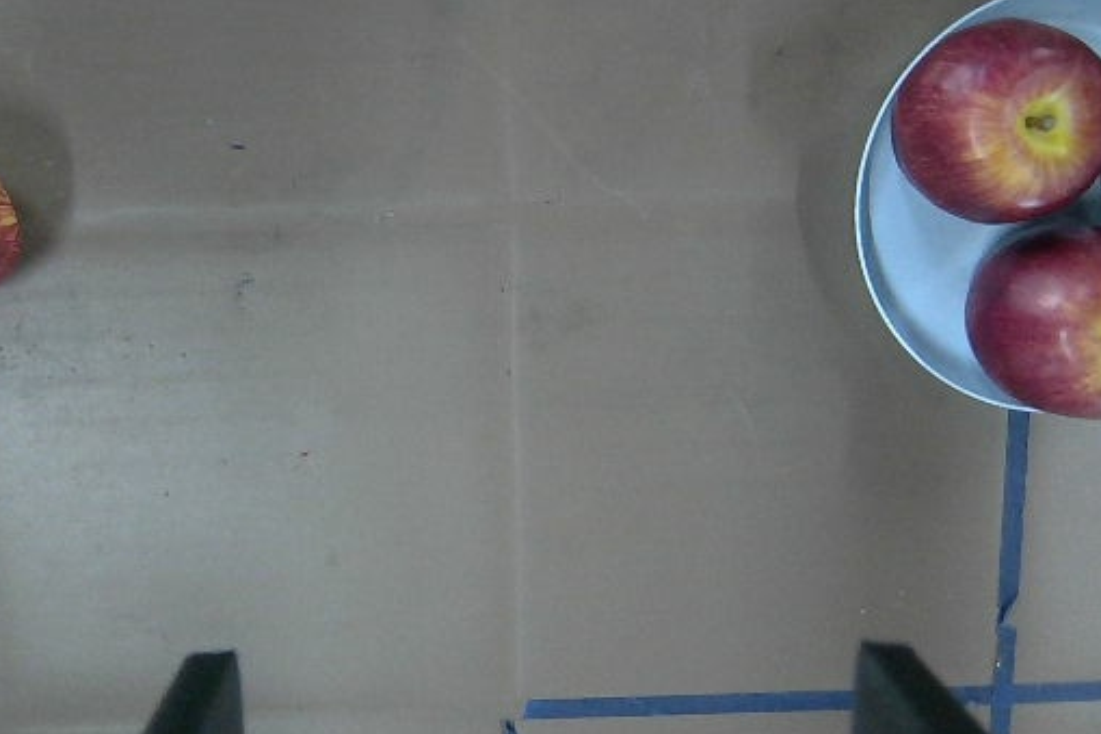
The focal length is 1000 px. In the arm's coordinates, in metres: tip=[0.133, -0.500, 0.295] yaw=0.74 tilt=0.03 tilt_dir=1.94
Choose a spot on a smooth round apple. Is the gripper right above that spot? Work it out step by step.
Smooth round apple: at (1009, 113)
Going straight down, the gripper lands at: (492, 390)
Gap right in the picture ≈ 0.190 m
Gap up in the picture ≈ 0.111 m
Picture right, in the arm's axes = (cos(yaw), sin(yaw)) = (cos(0.74), sin(0.74)) = (0.738, 0.674)
Picture up, in the arm's axes = (-sin(yaw), cos(yaw)) = (-0.674, 0.738)
Move = gap right × picture right + gap up × picture up = 0.190 × (0.738, 0.674) + 0.111 × (-0.674, 0.738) = (0.065, 0.210) m
Target = tip + move = (0.133, -0.500) + (0.065, 0.210) = (0.198, -0.290) m
Distance to move = √(0.065² + 0.210²) = 0.220 m
Lined up (within 0.02 m)? 0.220 ≥ 0.02, so no
